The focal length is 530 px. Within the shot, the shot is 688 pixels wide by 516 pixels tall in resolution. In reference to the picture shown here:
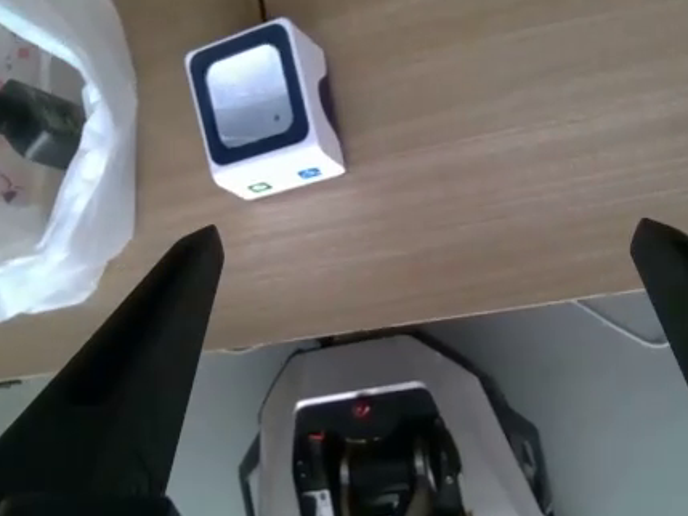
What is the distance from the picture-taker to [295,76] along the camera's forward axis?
39.2cm

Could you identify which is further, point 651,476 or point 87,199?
point 651,476

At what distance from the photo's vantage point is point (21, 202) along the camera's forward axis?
505mm

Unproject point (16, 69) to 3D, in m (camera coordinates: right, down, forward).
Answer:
(-0.319, -0.185, 0.540)

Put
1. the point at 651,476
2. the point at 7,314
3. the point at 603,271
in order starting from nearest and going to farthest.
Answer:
the point at 603,271, the point at 7,314, the point at 651,476

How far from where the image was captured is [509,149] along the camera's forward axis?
389 millimetres

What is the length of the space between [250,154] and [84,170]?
0.120 meters

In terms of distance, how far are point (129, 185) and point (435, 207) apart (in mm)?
276

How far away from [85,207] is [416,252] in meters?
0.252

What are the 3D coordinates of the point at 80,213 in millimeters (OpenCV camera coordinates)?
(-196, -33, 408)

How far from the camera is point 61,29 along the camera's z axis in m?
0.399

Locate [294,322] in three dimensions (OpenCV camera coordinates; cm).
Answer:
(-4.0, 5.4, 43.6)

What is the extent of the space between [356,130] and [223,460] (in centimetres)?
99.5

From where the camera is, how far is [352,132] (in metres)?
0.434

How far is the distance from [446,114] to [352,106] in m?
0.080

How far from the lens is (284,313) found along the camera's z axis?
1.442ft

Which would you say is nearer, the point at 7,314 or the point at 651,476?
the point at 7,314

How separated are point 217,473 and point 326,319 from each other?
93.2 centimetres

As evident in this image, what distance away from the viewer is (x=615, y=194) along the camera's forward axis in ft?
1.189

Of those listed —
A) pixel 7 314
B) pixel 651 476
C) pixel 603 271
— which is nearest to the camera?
pixel 603 271

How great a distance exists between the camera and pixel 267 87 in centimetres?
39.6

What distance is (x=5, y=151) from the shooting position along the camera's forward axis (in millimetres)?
525

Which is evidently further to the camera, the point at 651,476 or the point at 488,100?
the point at 651,476
